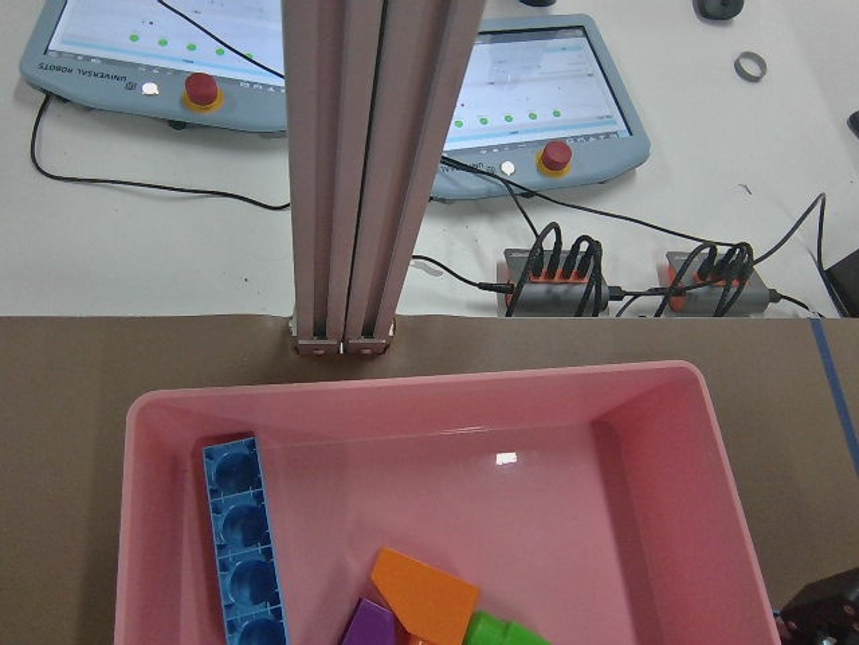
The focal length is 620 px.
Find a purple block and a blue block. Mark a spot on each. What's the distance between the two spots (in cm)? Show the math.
Purple block: pixel (371, 625), depth: about 35.2 cm
Blue block: pixel (251, 601), depth: about 35.7 cm
Gap in the image plane: about 7.0 cm
Depth gap = 35.7 - 35.2 = 0.5 cm
Straight-line distance = sqrt(gap in the image plane^2 + depth gap^2) = sqrt(7.0^2 + 0.5^2) = 7.0 cm
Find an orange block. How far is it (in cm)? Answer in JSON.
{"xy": [434, 604], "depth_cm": 36.1}
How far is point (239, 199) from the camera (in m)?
0.608
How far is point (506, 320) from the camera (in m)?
0.482
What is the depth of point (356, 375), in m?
0.442
